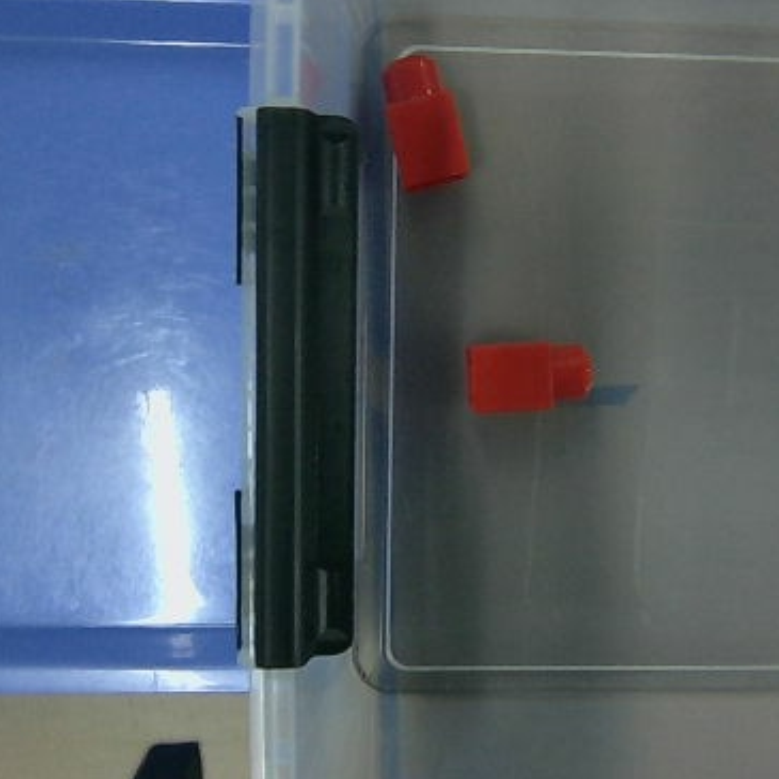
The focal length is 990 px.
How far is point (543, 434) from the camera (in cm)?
49.3
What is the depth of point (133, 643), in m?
0.484
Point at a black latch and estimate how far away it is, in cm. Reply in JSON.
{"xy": [308, 150], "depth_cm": 30.9}
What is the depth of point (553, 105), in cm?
47.9
